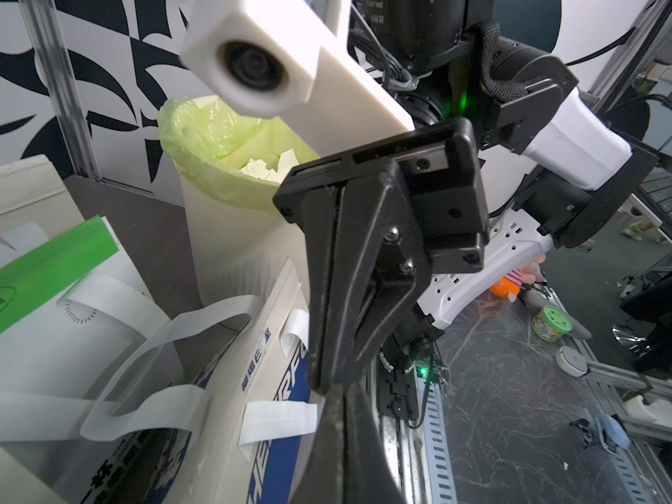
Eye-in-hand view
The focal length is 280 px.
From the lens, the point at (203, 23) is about 7.7 centimeters away.
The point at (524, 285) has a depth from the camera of 78.2 centimeters.
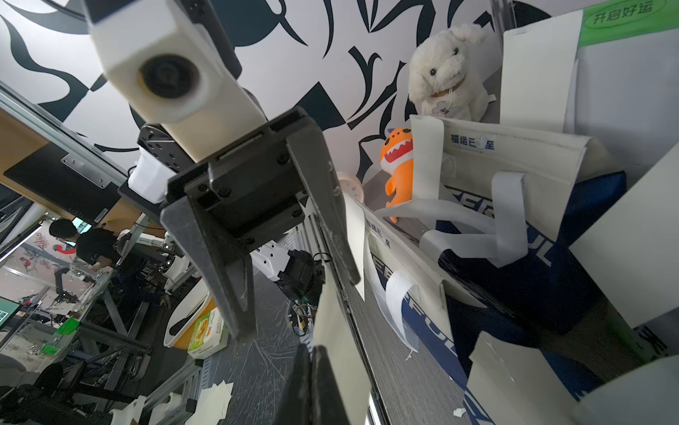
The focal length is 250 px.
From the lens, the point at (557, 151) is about 21.2 centimeters away.
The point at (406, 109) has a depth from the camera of 78.1 centimeters.
